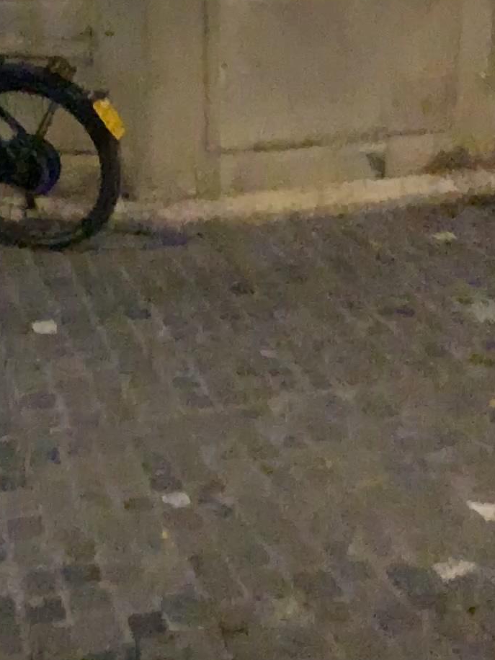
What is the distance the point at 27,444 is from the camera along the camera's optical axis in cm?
285

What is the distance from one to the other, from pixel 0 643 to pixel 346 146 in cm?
294

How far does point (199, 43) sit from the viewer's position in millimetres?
4260

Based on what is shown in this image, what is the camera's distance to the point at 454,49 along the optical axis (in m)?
4.63

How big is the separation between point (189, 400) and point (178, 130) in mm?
1536

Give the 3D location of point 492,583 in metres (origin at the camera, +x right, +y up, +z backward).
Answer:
(0.49, -0.51, -2.31)

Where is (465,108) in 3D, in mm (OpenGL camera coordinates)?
(856, 873, -4721)

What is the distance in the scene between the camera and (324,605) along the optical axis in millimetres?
2222

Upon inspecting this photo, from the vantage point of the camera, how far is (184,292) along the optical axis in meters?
3.86

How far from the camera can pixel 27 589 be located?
225cm

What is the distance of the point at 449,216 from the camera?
15.4 feet

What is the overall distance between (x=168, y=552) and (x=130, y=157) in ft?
7.31

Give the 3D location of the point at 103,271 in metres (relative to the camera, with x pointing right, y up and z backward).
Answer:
(-0.51, 0.21, -4.04)

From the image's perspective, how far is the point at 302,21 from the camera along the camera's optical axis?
4.37 metres

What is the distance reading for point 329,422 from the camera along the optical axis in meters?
3.02
